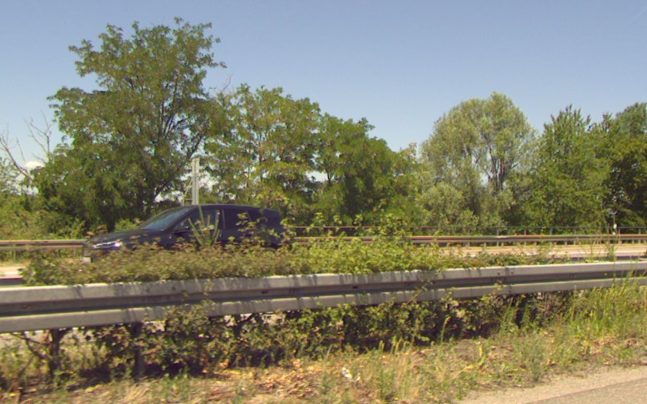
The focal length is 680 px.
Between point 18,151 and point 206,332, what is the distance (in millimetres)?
31765

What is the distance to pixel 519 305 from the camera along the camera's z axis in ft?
25.9

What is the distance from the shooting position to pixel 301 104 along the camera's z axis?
1481 inches

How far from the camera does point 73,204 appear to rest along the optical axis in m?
27.5

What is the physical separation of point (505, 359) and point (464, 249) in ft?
5.24

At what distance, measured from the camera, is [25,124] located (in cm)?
3485

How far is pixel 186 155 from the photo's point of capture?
30427mm

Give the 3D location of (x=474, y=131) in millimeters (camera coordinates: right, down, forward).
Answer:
(11581, -5305, 54207)

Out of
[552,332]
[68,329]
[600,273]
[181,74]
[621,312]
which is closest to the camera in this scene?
[68,329]

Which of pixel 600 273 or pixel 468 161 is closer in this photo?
pixel 600 273

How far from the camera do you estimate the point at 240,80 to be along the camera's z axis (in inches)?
1479

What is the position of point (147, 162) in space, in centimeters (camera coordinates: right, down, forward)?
(-736, -158, 2793)

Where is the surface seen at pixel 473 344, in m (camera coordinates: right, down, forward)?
(1.42, 1.31, 6.71)

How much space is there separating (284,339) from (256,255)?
813mm

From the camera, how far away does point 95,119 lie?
91.5 feet

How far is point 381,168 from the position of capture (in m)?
34.4

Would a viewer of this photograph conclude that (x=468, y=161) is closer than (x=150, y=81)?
No

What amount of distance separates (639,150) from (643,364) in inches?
2007

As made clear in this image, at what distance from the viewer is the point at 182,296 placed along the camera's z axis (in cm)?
538

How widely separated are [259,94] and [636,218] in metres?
31.4

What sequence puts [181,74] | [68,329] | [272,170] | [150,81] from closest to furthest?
[68,329] → [150,81] → [181,74] → [272,170]

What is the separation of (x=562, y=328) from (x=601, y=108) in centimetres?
5336
